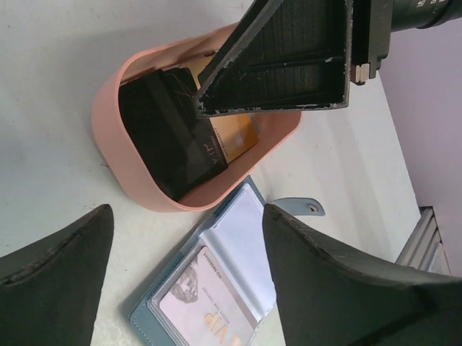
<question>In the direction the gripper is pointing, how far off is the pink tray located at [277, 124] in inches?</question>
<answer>5.4</answer>
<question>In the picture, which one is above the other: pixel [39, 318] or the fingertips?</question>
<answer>the fingertips</answer>
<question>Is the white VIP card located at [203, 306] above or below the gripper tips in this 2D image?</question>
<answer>below</answer>
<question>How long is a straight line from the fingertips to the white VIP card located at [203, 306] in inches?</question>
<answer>3.9</answer>
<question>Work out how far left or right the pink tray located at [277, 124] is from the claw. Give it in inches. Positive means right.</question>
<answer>3.3</answer>
